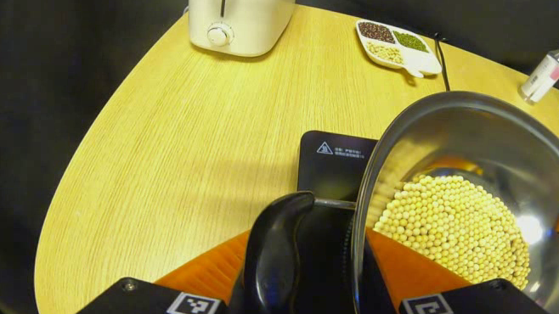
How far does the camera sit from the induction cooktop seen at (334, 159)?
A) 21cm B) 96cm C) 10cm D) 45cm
A)
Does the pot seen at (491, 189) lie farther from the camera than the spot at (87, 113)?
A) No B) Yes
A)
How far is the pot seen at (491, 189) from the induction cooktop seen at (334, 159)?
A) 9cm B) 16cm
B)
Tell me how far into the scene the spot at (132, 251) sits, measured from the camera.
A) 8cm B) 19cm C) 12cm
B)
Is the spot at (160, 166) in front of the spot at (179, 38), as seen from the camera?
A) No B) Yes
B)
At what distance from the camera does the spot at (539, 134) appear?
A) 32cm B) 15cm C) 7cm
B)
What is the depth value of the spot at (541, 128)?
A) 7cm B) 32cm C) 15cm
C)
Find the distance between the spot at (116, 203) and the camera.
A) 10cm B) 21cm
B)
